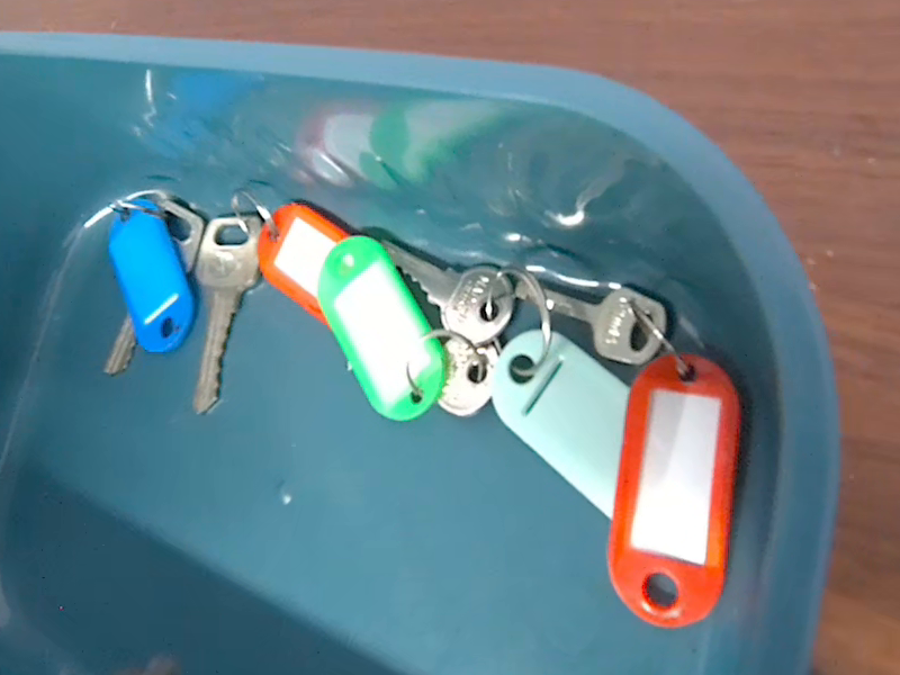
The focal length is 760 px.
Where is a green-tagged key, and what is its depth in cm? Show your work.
Location: (366, 300)
Edges: (335, 245), (426, 410)
Size in pixels = sqrt((426 - 335)^2 + (410 - 245)^2) = 188 px
Real size: about 4.5 cm
Depth = focal length * real size / size in pixels = 760 * 4.5 / 188 = 18.2 cm
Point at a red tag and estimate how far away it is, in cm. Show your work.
Location: (681, 413)
Edges: (617, 484), (732, 497)
Size in pixels = sqrt((732 - 617)^2 + (497 - 484)^2) = 116 px
Real size: about 2.1 cm
Depth = focal length * real size / size in pixels = 760 * 2.1 / 116 = 13.8 cm
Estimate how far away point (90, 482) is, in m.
0.227
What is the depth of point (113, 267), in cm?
24.1
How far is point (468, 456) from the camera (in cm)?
17.2
